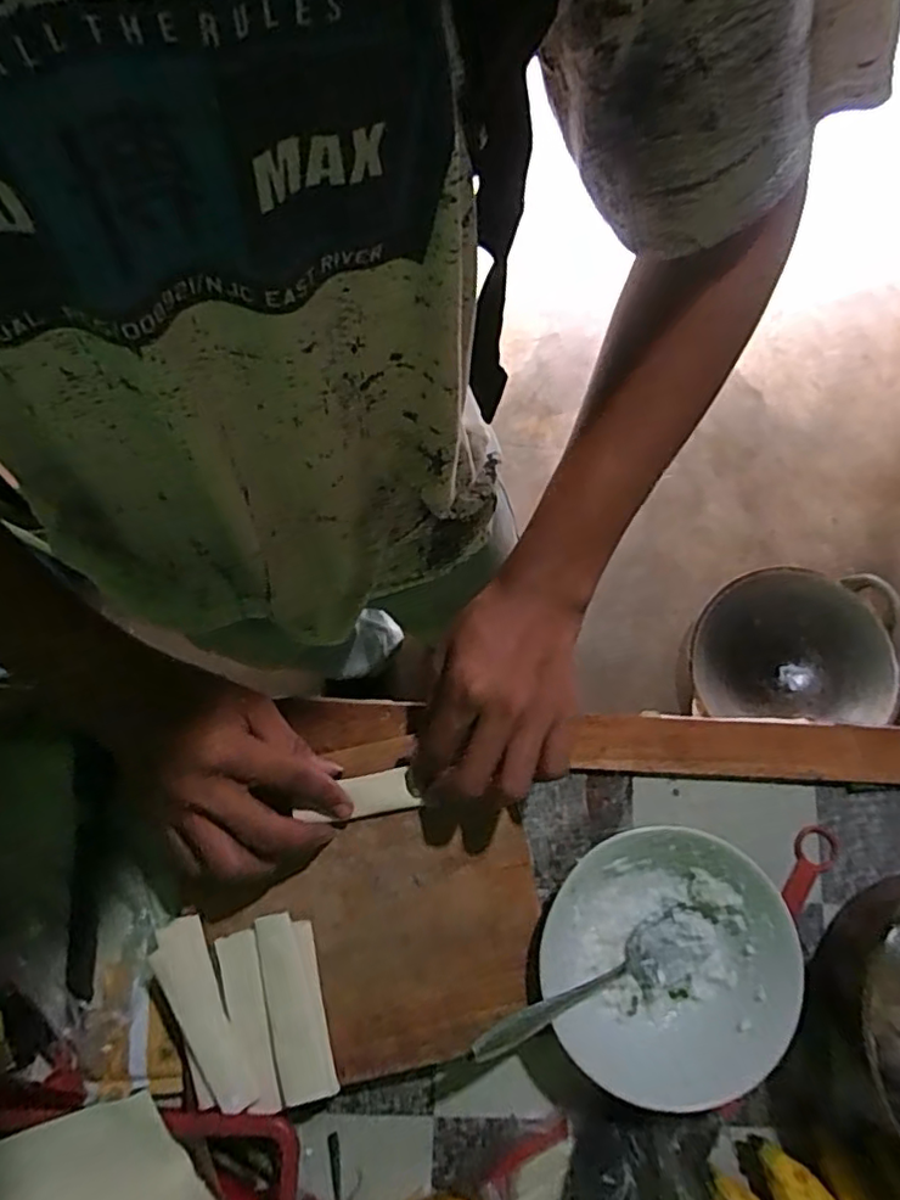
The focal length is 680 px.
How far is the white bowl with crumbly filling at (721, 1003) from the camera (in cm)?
42.6
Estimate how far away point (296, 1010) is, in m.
0.40
